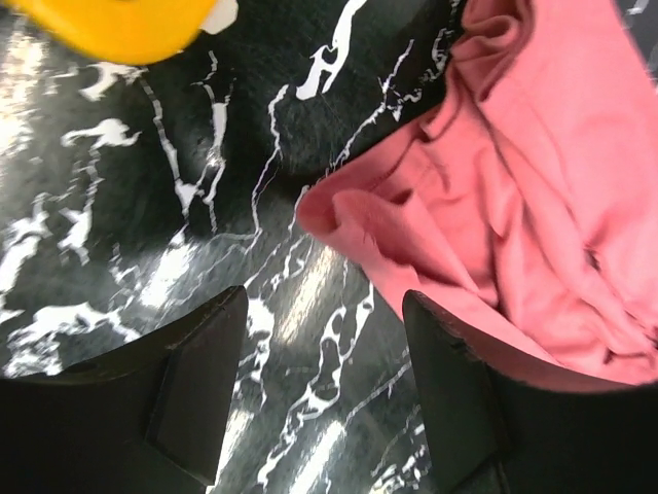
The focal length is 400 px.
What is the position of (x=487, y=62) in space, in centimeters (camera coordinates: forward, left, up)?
(15.6, -6.2, 7.4)

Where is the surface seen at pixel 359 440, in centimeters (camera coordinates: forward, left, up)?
(27.5, -2.0, -13.1)

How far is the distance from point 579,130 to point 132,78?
0.773 feet

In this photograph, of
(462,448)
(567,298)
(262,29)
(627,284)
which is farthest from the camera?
(627,284)

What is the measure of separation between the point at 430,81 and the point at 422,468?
0.292 m

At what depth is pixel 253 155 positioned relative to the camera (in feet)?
0.549

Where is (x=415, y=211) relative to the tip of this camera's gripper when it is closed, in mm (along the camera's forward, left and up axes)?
(23, -38, 36)

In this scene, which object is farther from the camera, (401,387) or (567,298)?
(567,298)

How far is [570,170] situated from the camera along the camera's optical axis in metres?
0.246

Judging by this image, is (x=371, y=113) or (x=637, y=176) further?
(x=637, y=176)

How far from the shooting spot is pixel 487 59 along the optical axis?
0.510 ft

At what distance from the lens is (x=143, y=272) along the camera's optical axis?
0.551ft

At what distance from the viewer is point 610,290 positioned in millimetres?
305

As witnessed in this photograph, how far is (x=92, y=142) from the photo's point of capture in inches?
5.57

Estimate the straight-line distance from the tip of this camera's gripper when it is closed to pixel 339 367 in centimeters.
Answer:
10.2

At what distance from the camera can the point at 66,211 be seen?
5.79 inches

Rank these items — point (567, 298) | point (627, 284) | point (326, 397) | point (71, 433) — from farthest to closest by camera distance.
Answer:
point (627, 284), point (567, 298), point (326, 397), point (71, 433)

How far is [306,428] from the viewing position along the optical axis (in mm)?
248

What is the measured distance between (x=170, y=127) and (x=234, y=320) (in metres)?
0.077

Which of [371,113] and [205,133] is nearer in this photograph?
[205,133]

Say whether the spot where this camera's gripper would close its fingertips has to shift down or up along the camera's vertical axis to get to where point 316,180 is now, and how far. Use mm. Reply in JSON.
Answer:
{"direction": "up", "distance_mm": 51}

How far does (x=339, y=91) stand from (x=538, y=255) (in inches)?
7.08

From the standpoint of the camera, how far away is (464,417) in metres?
0.088

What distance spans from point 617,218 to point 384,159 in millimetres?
205

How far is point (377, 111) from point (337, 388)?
0.528 feet

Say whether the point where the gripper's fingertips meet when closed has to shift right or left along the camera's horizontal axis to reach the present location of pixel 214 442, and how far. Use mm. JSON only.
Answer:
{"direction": "left", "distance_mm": 31}

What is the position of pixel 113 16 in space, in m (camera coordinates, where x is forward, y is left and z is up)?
(0.079, 0.044, 0.047)
